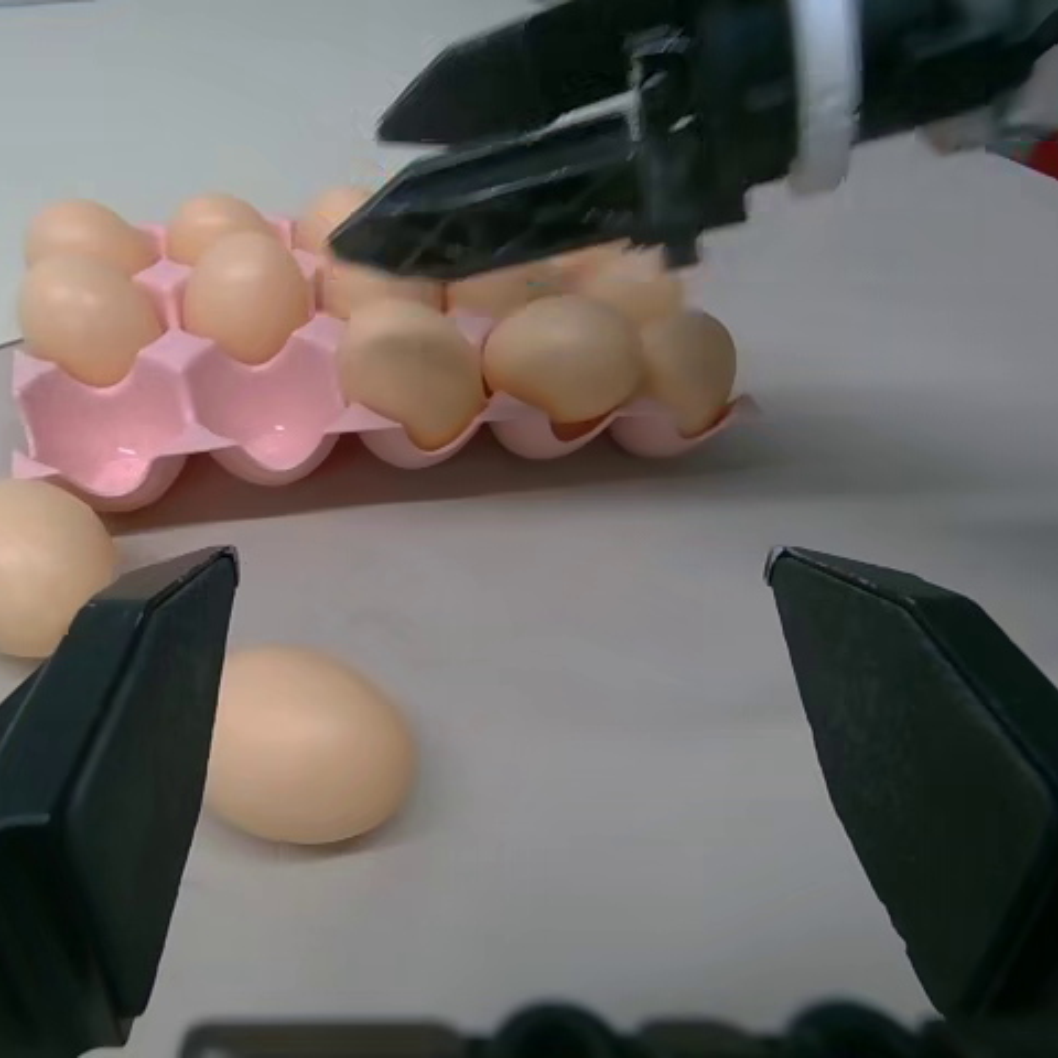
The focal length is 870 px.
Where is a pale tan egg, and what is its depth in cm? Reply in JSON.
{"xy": [84, 318], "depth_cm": 25.8}
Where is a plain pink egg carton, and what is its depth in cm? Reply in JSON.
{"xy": [115, 441], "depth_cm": 25.6}
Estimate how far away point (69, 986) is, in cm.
6.5
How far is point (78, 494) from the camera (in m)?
0.236
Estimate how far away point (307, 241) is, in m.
0.312
